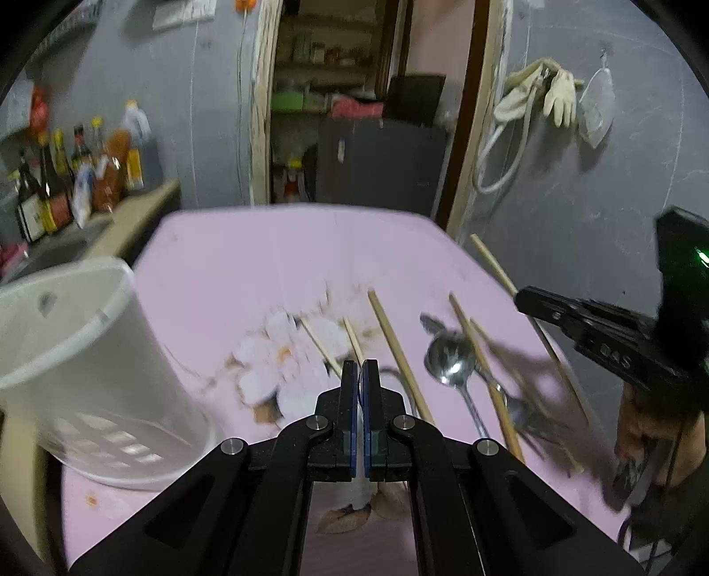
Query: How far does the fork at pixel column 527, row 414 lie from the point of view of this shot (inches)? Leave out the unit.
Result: 6.9
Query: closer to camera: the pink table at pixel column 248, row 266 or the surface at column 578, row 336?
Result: surface at column 578, row 336
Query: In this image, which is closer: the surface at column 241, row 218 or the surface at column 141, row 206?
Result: surface at column 241, row 218
